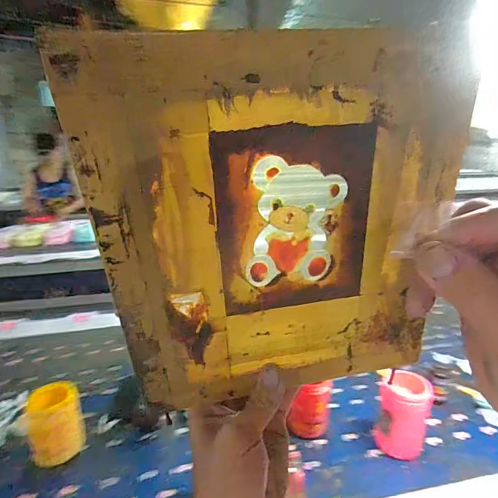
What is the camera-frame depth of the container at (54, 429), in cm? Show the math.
Edges: (53, 382), (53, 467)
Physical size parallel to the image plane ≈ 18.7 cm
Size in the image = 467 - 382 = 85 px
Focal length ≈ 350 px
Distance from the camera = focal length × physical size / size in the image = 350 × 18.7 / 85 = 77.0 cm
